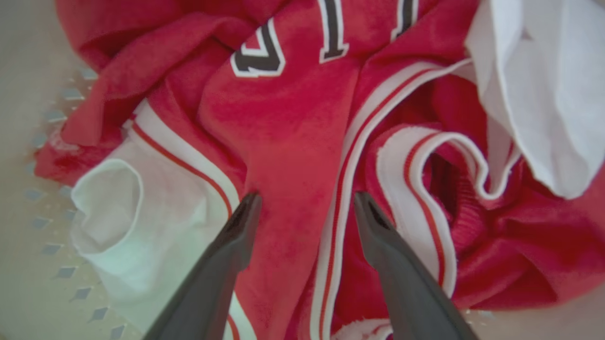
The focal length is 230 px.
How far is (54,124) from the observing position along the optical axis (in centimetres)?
11.3

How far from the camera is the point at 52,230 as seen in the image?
113mm

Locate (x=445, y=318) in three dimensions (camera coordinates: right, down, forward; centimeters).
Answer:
(3.4, 3.3, 5.4)

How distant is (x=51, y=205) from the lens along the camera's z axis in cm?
11.6

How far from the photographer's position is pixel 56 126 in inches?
4.50

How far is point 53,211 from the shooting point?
117 mm

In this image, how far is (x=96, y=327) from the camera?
11.0cm

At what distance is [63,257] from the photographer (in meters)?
0.11

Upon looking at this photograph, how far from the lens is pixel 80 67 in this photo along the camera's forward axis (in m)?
0.11

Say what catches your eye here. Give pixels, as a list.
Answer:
- red clothing (283, 127)

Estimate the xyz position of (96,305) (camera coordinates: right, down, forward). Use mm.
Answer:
(-108, 66, 115)
